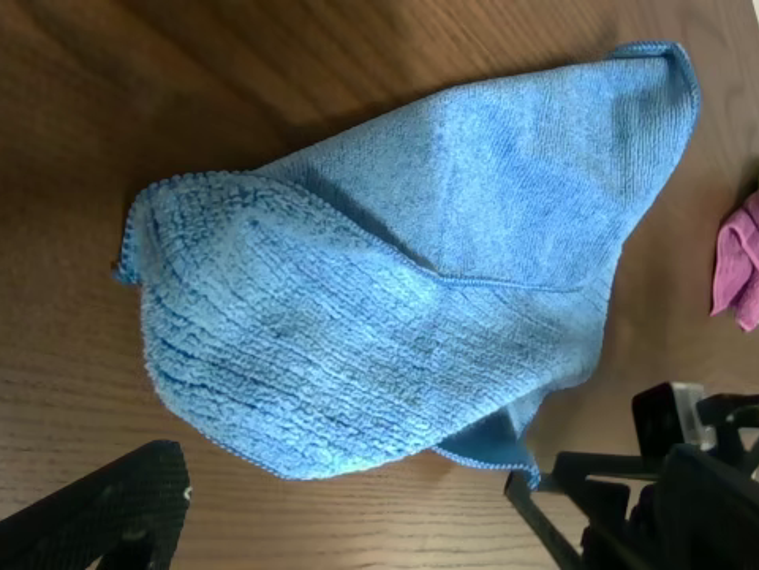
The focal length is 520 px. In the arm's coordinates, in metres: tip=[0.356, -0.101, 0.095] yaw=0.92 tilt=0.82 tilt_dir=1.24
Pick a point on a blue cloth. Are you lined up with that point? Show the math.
Blue cloth: at (372, 276)
Where the gripper would land if lowered straight down: (212, 353)
Offset right in the image: about 0.065 m
Offset up in the image: about 0.014 m
Image right, in the arm's axes = (cos(yaw), sin(yaw)) = (cos(0.92), sin(0.92)) = (0.606, 0.796)
Image up, in the arm's axes = (-sin(yaw), cos(yaw)) = (-0.796, 0.606)
Move = offset right * image right + offset up * image up = 0.065 * (0.606, 0.796) + 0.014 * (-0.796, 0.606) = (0.028, 0.060) m
New position = tip + move = (0.356, -0.101) + (0.028, 0.060) = (0.384, -0.041) m
Distance to move = sqrt(0.028^2 + 0.060^2) = 0.066 m
Lined up (within 0.02 m)? 0.066 >= 0.02, so no
